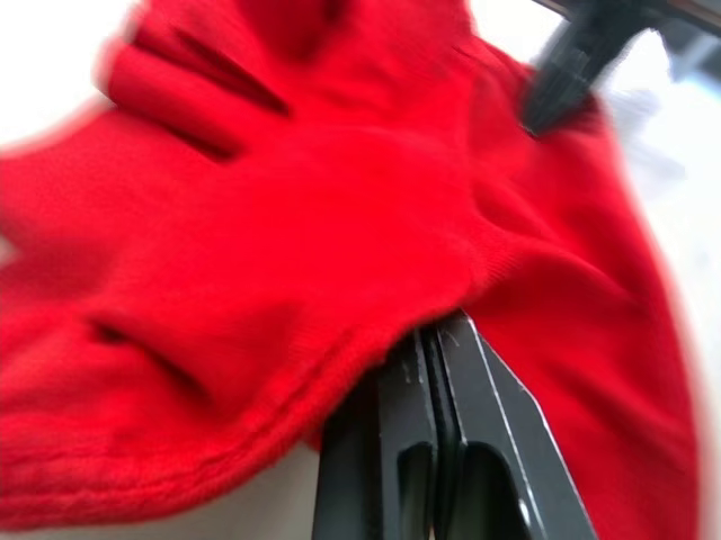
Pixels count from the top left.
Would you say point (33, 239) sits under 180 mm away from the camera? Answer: yep
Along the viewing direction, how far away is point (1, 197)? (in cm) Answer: 11.9 cm
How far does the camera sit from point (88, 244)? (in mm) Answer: 117 mm
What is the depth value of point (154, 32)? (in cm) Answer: 15.5 cm
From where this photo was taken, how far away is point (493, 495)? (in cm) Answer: 5.7 cm
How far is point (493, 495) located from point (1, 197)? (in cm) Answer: 14.0 cm
